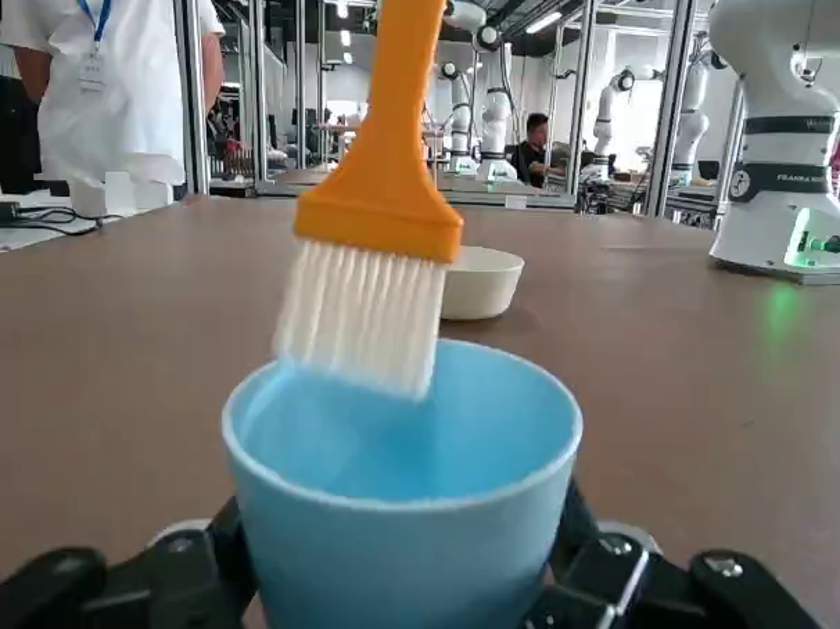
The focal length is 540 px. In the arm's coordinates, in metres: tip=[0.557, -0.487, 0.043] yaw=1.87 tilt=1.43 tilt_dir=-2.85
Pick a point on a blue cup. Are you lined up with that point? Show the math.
Blue cup: at (401, 518)
Where the gripper would land if lowered straight down: (417, 478)
Gap right in the image ≈ 0.000 m
Gap up in the image ≈ -0.063 m
Image right, in the arm's axes = (cos(yaw), sin(yaw)) = (cos(1.87), sin(1.87)) = (-0.295, 0.956)
Image up, in the arm's axes = (-sin(yaw), cos(yaw)) = (-0.956, -0.295)
Move = gap right · image right + gap up · image up = 0.000 · (-0.295, 0.956) + (-0.063) · (-0.956, -0.295) = (0.060, 0.019) m
Goal = tip + move = (0.557, -0.487) + (0.060, 0.019) = (0.617, -0.468) m
Distance to move = √(0.060² + 0.019²) = 0.063 m
Lined up (within 0.02 m)? 0.063 ≥ 0.02, so no
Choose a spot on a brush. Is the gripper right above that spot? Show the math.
Brush: at (381, 172)
Where the gripper would land if lowered straight down: (417, 478)
Gap right in the image ≈ -0.010 m
Gap up in the image ≈ -0.012 m, after correcting for the viewing angle (in raw pixels, the point is above the landing spot)
Image right, in the arm's axes = (cos(yaw), sin(yaw)) = (cos(1.87), sin(1.87)) = (-0.295, 0.956)
Image up, in the arm's axes = (-sin(yaw), cos(yaw)) = (-0.956, -0.295)
Move = gap right · image right + gap up · image up = -0.010 · (-0.295, 0.956) + (-0.012) · (-0.956, -0.295) = (0.014, -0.006) m
Goal = tip + move = (0.557, -0.487) + (0.014, -0.006) = (0.571, -0.493) m
Distance to move = √(0.014² + (-0.006)²) = 0.015 m
Lined up (within 0.02 m)? 0.015 < 0.02, so yes
